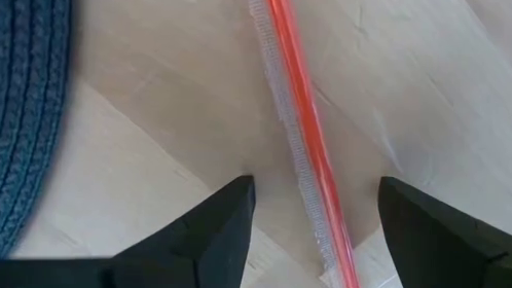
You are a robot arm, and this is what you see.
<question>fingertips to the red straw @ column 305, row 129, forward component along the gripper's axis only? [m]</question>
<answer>0.008 m.</answer>
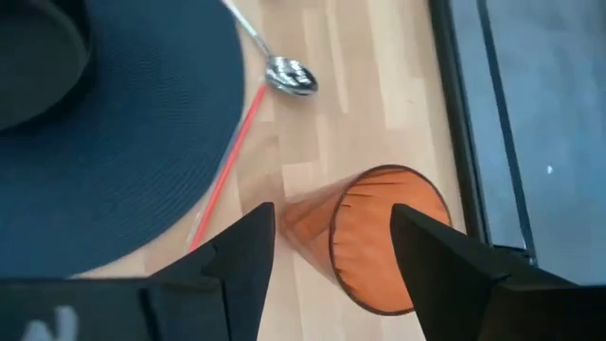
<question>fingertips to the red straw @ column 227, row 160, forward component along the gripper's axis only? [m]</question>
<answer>0.199 m.</answer>
